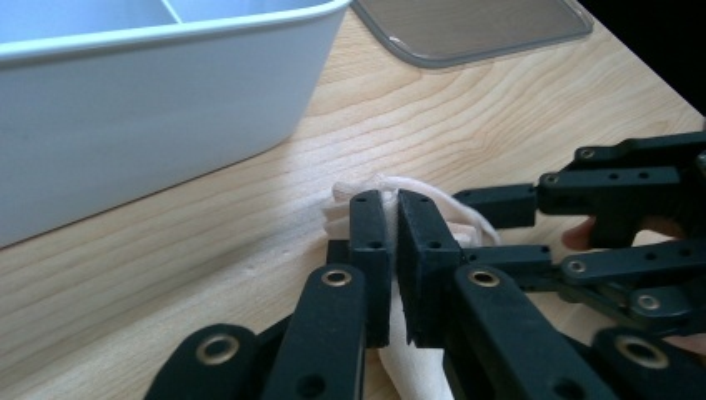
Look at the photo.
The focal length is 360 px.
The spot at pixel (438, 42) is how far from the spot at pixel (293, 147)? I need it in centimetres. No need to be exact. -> 15
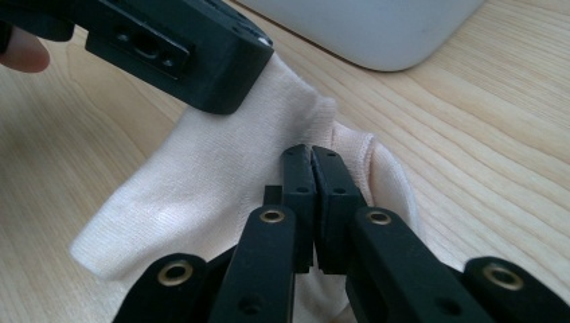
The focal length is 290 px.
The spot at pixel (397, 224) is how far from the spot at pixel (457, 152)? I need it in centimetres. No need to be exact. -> 8
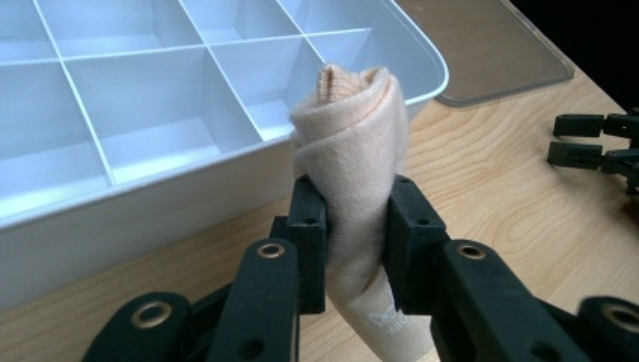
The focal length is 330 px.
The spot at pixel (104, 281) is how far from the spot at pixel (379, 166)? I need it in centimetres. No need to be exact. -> 14
